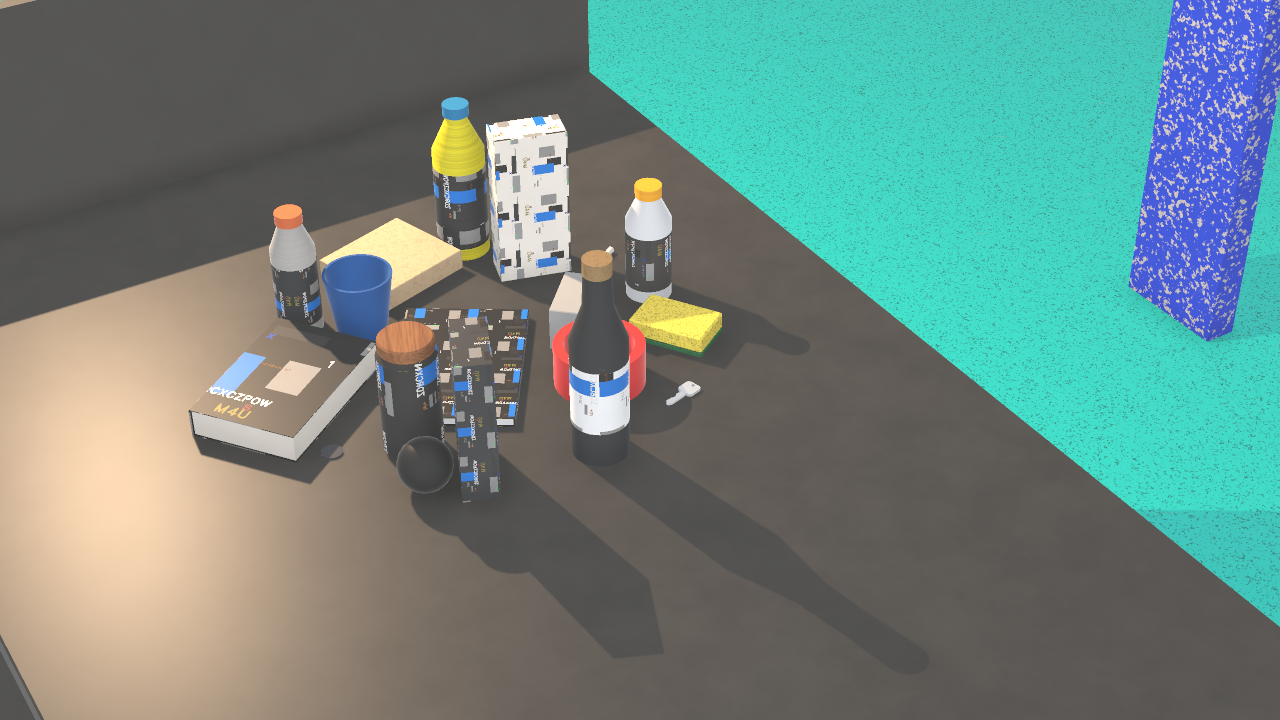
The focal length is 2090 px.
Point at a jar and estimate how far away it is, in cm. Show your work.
Location: (408, 384)
Edge pixels: (403, 321), (414, 437)
Span in pixels = √((414 − 403)² + (437 − 321)²) = 117 px
Actual span ≈ 11.8 cm
Distance = focal length × actual span ÷ span in pixels = 2090 × 11.8 ÷ 117 = 210.8 cm
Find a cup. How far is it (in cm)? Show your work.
Location: (359, 294)
Edge pixels: (357, 254), (357, 336)
Span in pixels = 336 − 254 = 82 px
Actual span ≈ 9.4 cm
Distance = focal length × actual span ÷ span in pixels = 2090 × 9.4 ÷ 82 = 239.6 cm
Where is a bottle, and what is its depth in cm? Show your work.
Location: (648, 243)
Edge pixels: (648, 178), (648, 296)
Span in pixels = 296 − 178 = 118 px
Actual span ≈ 13.8 cm
Distance = focal length × actual span ÷ span in pixels = 2090 × 13.8 ÷ 118 = 244.4 cm
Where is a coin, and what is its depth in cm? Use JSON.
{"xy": [331, 451], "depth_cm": 213.0}
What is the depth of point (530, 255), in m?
2.38
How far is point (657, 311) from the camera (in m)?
2.29
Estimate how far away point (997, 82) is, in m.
4.40
